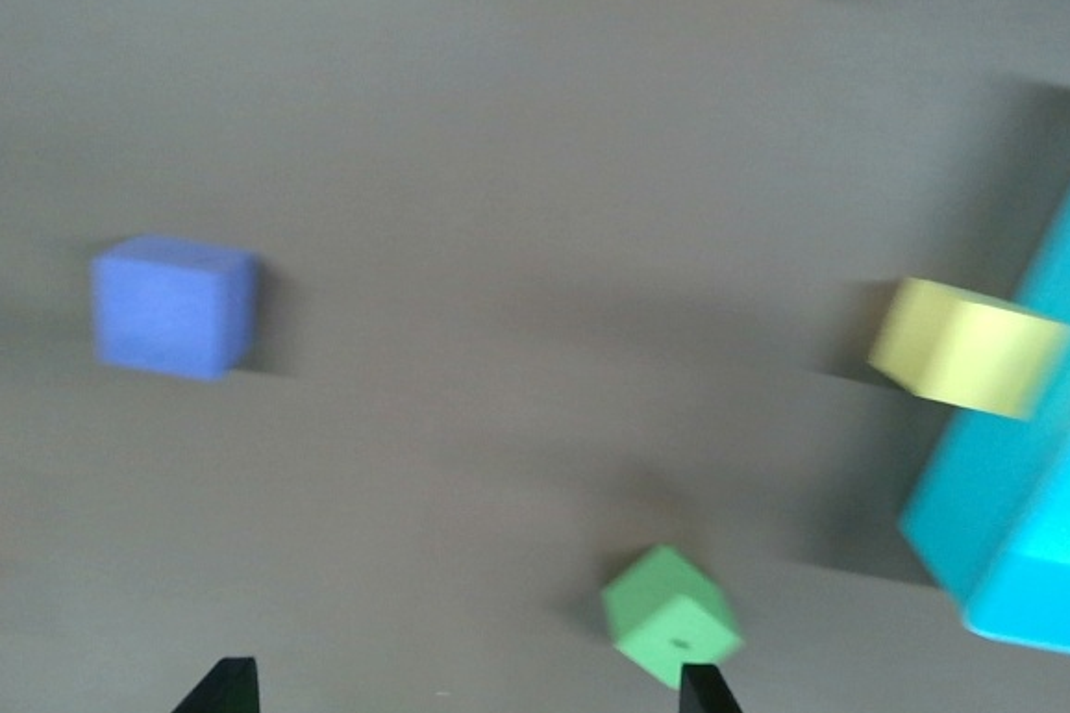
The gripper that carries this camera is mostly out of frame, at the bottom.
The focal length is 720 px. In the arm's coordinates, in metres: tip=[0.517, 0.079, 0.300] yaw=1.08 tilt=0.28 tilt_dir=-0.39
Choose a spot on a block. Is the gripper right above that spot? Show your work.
Block: at (174, 299)
Spot straight below the gripper: (485, 325)
Error right in the image ≈ -0.161 m
Error up in the image ≈ 0.034 m
Image right, in the arm's axes = (cos(yaw), sin(yaw)) = (cos(1.08), sin(1.08)) = (0.471, 0.882)
Image up, in the arm's axes = (-sin(yaw), cos(yaw)) = (-0.882, 0.471)
Move = error right · image right + error up · image up = -0.161 · (0.471, 0.882) + 0.034 · (-0.882, 0.471) = (-0.106, -0.126) m
Goal = tip + move = (0.517, 0.079) + (-0.106, -0.126) = (0.411, -0.047) m
Length of the move = √((-0.106)² + (-0.126)²) = 0.165 m
Lined up (within 0.02 m)? 0.165 ≥ 0.02, so no
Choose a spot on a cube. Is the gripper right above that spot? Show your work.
Cube: at (959, 349)
Spot straight below the gripper: (485, 325)
Error right in the image ≈ 0.270 m
Error up in the image ≈ -0.002 m
Image right, in the arm's axes = (cos(yaw), sin(yaw)) = (cos(1.08), sin(1.08)) = (0.471, 0.882)
Image up, in the arm's axes = (-sin(yaw), cos(yaw)) = (-0.882, 0.471)
Move = error right · image right + error up · image up = 0.270 · (0.471, 0.882) + (-0.002) · (-0.882, 0.471) = (0.129, 0.237) m
Goal = tip + move = (0.517, 0.079) + (0.129, 0.237) = (0.646, 0.316) m
Length of the move = √(0.129² + 0.237²) = 0.270 m
Lined up (within 0.02 m)? 0.270 ≥ 0.02, so no
